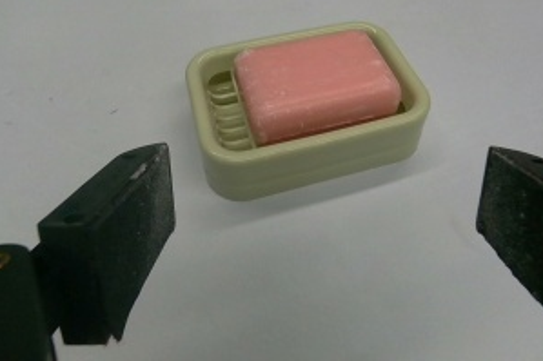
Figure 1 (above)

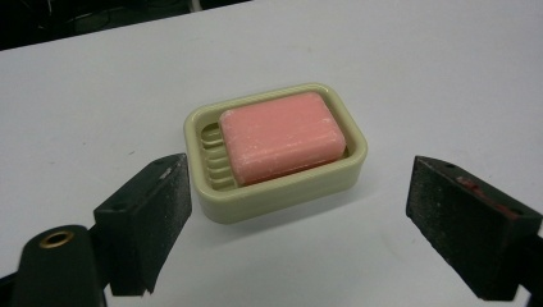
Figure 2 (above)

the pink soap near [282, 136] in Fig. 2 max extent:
8 centimetres
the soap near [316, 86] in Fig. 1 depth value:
19 centimetres
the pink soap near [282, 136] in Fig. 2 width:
5 centimetres
